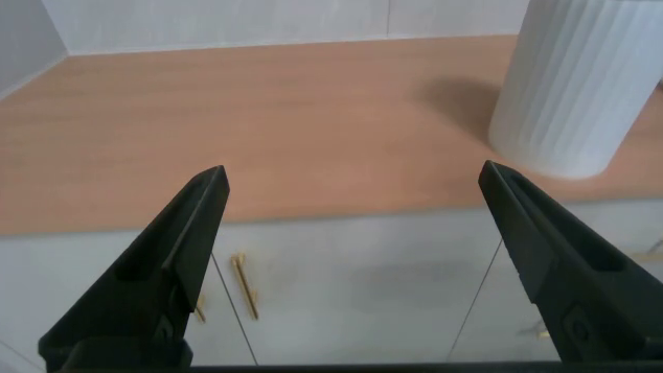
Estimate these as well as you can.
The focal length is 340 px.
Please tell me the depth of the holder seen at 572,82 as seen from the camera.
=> I'd estimate 0.341 m.
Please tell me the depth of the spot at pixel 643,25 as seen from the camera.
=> I'd estimate 0.299 m.
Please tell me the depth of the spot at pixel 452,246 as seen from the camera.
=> I'd estimate 0.457 m.
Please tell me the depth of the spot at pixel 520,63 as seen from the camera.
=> I'd estimate 0.381 m.
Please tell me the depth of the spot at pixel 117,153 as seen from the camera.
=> I'd estimate 0.449 m.
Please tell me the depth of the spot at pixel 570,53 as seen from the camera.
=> I'd estimate 0.331 m.
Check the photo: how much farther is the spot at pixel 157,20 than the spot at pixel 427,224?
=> Just about 0.333 m.
